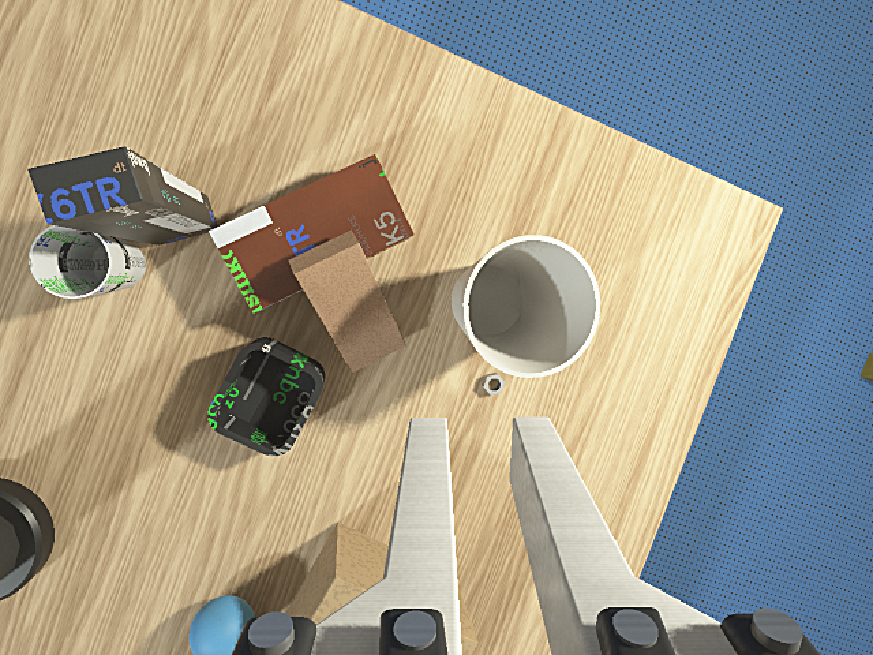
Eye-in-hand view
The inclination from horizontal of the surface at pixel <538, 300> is 83°.
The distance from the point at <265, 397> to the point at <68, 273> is 15.7cm.
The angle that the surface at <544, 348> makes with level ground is 83°.
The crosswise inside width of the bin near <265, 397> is 5.4cm.
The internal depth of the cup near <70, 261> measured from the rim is 6.9cm.
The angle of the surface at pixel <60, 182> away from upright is 90°.
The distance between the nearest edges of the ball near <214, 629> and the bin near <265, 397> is 12.0cm.
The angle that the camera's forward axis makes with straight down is 10°.
